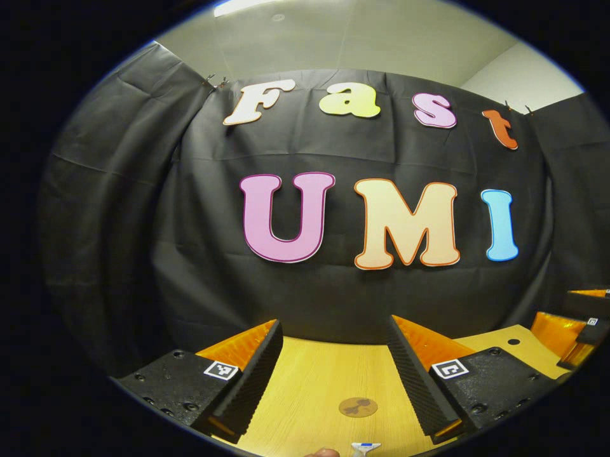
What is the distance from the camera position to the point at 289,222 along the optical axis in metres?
0.605

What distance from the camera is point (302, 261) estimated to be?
597 mm

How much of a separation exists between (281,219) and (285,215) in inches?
0.80

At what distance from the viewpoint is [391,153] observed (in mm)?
592

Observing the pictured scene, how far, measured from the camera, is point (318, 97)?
679 millimetres

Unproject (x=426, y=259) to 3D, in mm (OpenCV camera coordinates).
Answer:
(363, 108, 525)

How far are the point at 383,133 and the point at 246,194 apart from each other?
528mm

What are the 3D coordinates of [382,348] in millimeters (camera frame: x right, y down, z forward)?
(233, 442, 510)

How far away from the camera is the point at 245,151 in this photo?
0.668m

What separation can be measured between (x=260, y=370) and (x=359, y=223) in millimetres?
535

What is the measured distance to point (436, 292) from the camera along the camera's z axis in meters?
0.507

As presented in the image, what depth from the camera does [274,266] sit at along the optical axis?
61.3cm

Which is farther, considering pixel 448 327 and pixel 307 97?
pixel 307 97

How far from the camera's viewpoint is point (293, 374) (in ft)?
1.314

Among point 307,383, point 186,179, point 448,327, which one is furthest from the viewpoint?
point 186,179

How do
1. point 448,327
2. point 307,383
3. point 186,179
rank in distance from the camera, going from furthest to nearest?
1. point 186,179
2. point 448,327
3. point 307,383

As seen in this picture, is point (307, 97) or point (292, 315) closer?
point (292, 315)

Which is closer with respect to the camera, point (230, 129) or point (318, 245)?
point (318, 245)

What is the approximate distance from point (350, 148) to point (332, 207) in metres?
0.238

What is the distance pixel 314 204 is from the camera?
588mm

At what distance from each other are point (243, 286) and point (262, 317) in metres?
0.138

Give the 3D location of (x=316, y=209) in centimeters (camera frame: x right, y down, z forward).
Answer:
(3.3, -6.2, 58.7)

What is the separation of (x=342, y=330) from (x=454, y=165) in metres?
0.746
